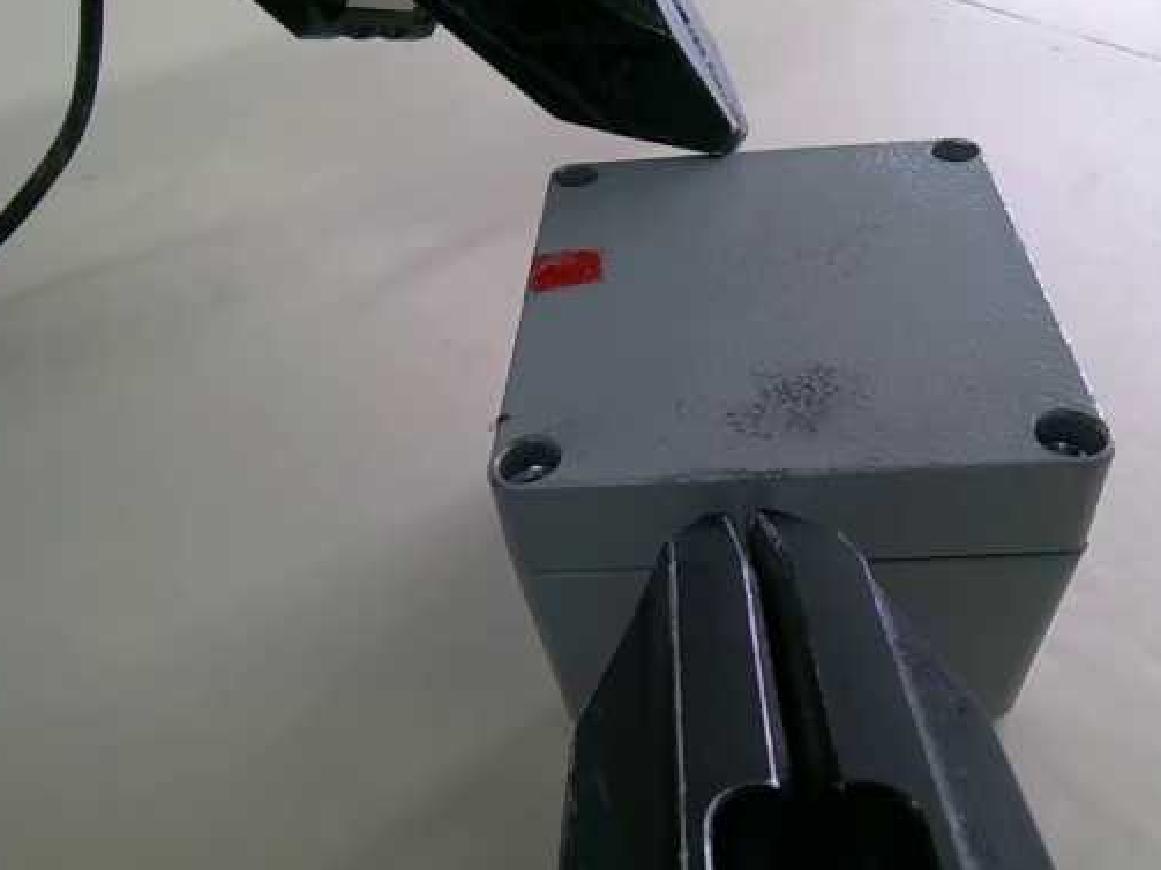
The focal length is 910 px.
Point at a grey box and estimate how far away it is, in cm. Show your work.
Location: (813, 333)
Edge pixels: (499, 425), (1104, 428)
Size in pixels = √((1104 - 499)² + (428 - 425)²) = 605 px
Real size ≈ 6.8 cm
Distance = focal length × real size / size in pixels = 910 × 6.8 / 605 = 10.2 cm
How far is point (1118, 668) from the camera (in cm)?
14.8
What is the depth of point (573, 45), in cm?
14.0
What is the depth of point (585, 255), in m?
0.13
